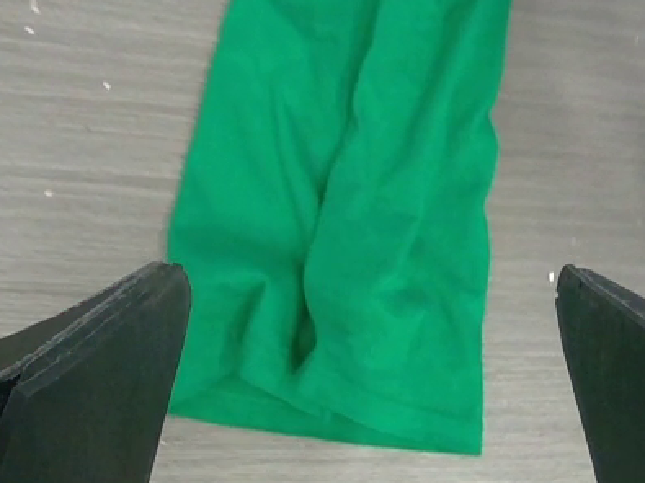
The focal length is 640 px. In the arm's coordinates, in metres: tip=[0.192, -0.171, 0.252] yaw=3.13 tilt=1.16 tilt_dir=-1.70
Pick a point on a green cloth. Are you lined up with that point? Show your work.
Green cloth: pixel (330, 235)
Spot straight below the gripper: (271, 343)
Gap right in the image ≈ 0.032 m
Gap up in the image ≈ 0.063 m
Image right, in the arm's axes = (cos(yaw), sin(yaw)) = (cos(3.13), sin(3.13)) = (-1.000, 0.012)
Image up, in the arm's axes = (-sin(yaw), cos(yaw)) = (-0.012, -1.000)
Move = gap right × image right + gap up × image up = 0.032 × (-1.000, 0.012) + 0.063 × (-0.012, -1.000) = (-0.033, -0.063) m
Target = tip + move = (0.192, -0.171) + (-0.033, -0.063) = (0.159, -0.234) m
Length of the move = √((-0.033)² + (-0.063)²) = 0.071 m
Lined up (within 0.02 m)? 0.071 ≥ 0.02, so no
